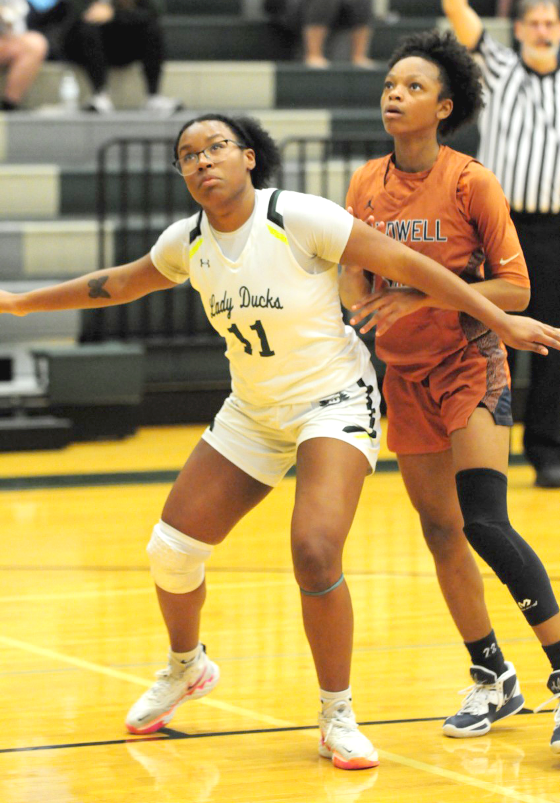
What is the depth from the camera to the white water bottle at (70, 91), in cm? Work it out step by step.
Opposite edges: (69, 70), (69, 111)
True size parallel to the image plane ≈ 29.1 cm
Apparent size = 111 - 70 = 41 px
Focal length ≈ 2860 px
Depth = focal length × true size / apparent size = 2860 × 29.1 / 41 = 2029.9 cm
